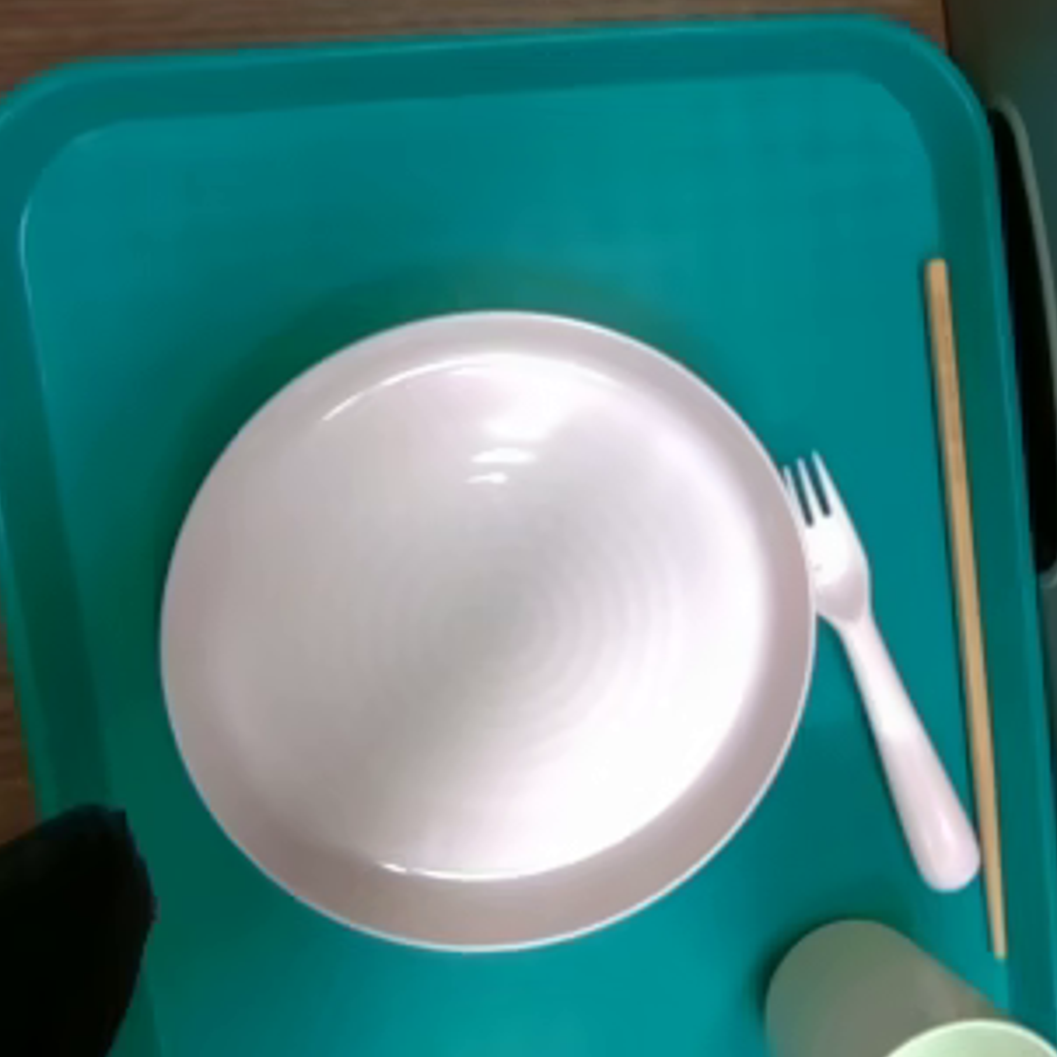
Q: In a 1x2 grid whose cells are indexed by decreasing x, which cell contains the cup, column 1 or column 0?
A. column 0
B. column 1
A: A.
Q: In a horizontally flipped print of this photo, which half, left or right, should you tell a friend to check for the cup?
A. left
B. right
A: A.
